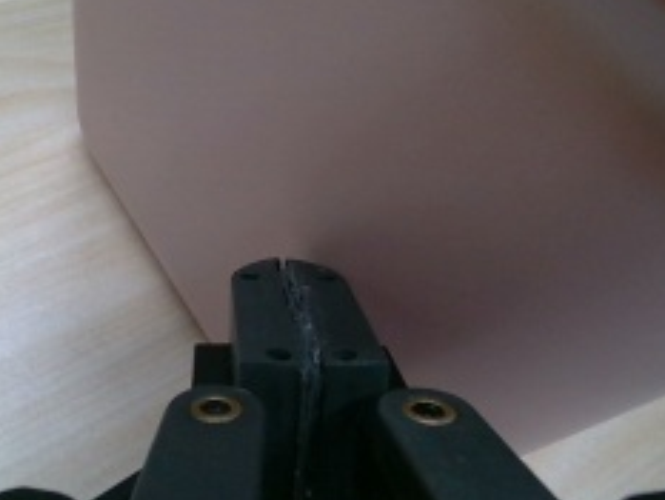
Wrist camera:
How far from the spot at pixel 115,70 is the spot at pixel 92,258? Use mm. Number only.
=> 53
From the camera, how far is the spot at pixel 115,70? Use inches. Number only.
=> 5.6
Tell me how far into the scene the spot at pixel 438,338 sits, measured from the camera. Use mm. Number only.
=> 91
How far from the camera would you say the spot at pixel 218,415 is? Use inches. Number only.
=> 2.8
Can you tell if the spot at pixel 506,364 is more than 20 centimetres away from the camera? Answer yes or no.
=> No.
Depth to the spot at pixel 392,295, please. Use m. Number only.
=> 0.093
